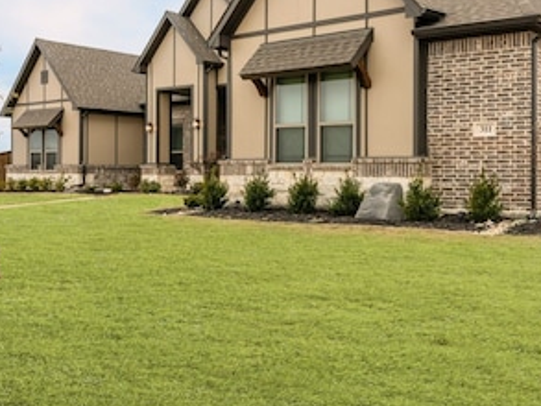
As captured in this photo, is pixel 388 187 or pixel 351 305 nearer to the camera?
pixel 351 305

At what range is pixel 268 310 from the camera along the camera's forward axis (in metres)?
6.04

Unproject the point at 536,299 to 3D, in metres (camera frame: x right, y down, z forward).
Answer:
(2.61, 0.96, 5.93)

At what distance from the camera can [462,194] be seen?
42.8 feet

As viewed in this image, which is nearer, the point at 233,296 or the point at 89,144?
the point at 233,296

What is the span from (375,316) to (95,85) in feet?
88.3

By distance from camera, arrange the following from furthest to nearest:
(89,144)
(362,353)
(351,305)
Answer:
(89,144) > (351,305) > (362,353)

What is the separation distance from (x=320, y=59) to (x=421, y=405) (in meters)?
11.6

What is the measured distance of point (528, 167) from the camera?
1219 cm

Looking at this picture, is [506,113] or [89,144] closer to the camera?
[506,113]

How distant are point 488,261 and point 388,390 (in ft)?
15.2

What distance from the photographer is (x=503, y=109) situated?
12.4 m

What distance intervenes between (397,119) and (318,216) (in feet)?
9.23

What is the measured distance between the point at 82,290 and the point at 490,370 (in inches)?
184

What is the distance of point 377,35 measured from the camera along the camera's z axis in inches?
554

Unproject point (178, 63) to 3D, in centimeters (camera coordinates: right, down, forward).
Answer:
(-349, -545, 2514)

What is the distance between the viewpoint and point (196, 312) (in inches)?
240

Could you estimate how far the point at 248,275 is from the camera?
25.2ft

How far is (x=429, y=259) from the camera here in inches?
330

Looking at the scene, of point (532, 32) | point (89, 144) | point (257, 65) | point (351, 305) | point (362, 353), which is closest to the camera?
point (362, 353)

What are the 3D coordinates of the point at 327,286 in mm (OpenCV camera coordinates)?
(641, 910, 6908)

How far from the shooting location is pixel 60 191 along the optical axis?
95.8ft

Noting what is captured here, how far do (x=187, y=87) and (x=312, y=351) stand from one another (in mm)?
21226
